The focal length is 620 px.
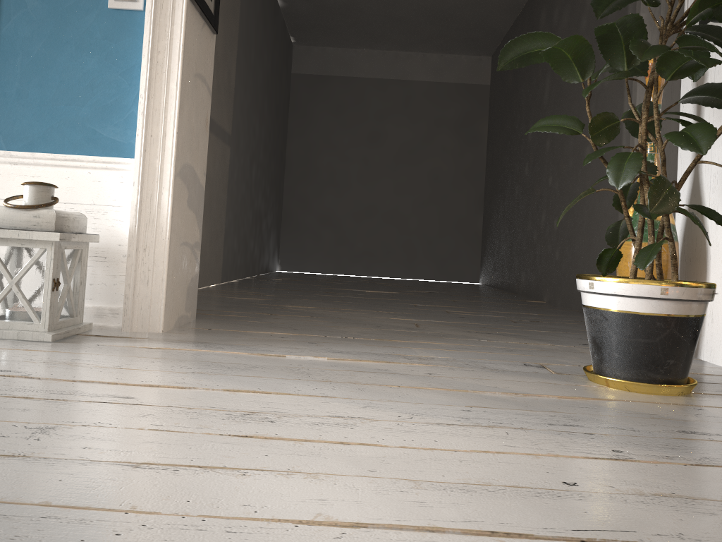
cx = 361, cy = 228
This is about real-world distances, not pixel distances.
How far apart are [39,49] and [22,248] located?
0.78 meters

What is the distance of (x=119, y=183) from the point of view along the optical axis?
219cm

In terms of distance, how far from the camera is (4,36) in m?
2.22

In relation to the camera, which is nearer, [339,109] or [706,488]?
[706,488]

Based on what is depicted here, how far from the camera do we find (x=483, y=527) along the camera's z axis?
74cm

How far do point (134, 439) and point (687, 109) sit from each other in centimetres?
242

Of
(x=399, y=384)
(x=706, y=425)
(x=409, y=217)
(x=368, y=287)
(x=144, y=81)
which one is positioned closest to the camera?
(x=706, y=425)

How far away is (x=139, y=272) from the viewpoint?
2.14m

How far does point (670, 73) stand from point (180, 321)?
1.82 metres

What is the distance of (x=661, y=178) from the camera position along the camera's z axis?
5.37ft

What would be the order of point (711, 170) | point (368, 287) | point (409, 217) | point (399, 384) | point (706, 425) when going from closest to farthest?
1. point (706, 425)
2. point (399, 384)
3. point (711, 170)
4. point (368, 287)
5. point (409, 217)

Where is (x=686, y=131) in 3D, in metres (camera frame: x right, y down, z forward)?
(0.81, -0.24, 1.56)

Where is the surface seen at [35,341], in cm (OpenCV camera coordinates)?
(-96, 33, 184)

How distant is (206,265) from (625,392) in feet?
10.9

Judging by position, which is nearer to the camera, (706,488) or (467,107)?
(706,488)

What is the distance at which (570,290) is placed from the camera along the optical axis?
14.9ft

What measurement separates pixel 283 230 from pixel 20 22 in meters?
6.03

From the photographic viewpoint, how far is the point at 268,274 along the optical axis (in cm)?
689

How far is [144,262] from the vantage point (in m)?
2.15

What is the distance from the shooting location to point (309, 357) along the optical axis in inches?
72.5

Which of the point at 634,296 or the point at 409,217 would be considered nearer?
the point at 634,296

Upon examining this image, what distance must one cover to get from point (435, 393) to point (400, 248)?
22.0 ft

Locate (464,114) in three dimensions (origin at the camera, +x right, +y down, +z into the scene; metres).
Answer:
(1.37, -1.50, 8.24)
